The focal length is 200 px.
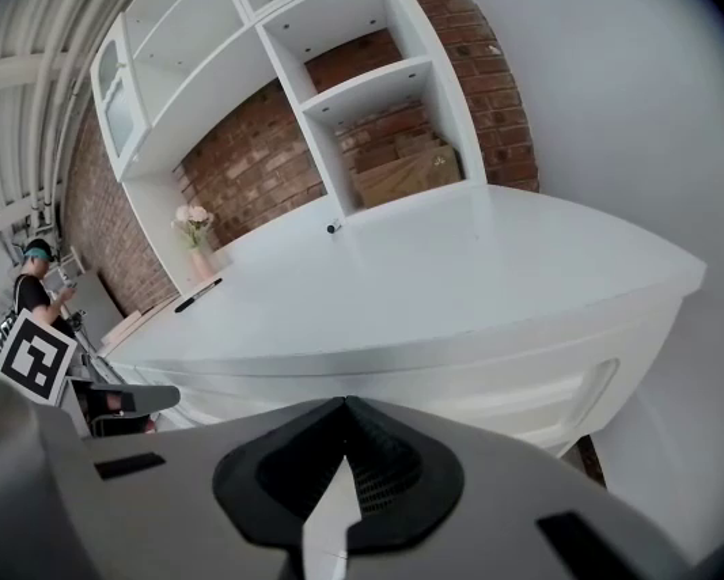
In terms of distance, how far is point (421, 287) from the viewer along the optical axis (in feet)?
0.409

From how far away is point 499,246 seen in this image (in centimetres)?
12.4

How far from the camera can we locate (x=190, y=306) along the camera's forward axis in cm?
31.8

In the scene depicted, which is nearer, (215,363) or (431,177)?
(215,363)

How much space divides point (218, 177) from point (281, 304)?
88.9 centimetres

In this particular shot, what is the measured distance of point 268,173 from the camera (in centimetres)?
65.8

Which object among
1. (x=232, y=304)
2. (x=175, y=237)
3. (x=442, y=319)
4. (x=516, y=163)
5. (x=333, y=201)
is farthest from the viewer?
(x=175, y=237)

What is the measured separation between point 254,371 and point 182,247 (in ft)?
2.807

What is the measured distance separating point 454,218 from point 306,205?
1.781 feet

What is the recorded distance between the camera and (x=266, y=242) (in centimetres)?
71.6

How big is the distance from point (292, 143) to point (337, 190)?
0.405 meters

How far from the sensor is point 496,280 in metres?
0.096

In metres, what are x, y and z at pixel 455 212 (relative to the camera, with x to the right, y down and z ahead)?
(0.111, -0.091, 0.226)

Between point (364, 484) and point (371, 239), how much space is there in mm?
223

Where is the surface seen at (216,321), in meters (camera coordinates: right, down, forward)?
(-0.151, 0.032, 0.183)

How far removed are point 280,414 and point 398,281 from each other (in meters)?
0.103

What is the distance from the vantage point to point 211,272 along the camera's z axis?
690 mm

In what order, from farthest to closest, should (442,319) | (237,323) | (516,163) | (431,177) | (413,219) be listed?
(516,163), (431,177), (413,219), (237,323), (442,319)

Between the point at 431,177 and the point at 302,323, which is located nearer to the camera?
the point at 302,323

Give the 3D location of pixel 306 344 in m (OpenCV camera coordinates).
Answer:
(-0.032, 0.032, 0.114)

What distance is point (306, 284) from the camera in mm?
179

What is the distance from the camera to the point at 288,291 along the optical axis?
18.0 centimetres

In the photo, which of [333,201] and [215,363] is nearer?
[215,363]
